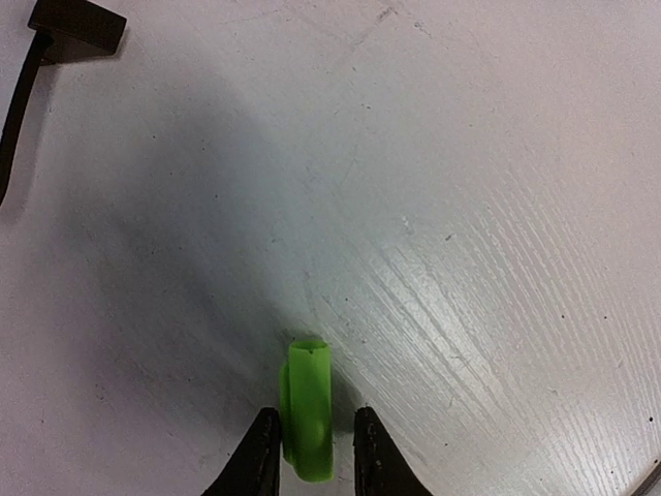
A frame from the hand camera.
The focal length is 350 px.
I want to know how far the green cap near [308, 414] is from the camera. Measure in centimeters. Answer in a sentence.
The camera is 8.5 centimeters from the green cap near [308, 414].
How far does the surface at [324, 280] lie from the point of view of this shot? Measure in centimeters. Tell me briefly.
Somewhere near 9.6 centimeters.
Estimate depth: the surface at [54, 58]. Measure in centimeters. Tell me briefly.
Roughly 8.7 centimeters from the viewpoint.
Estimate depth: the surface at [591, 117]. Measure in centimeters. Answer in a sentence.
It's about 9.8 centimeters away.
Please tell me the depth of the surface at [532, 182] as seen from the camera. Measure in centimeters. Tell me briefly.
About 9.7 centimeters.
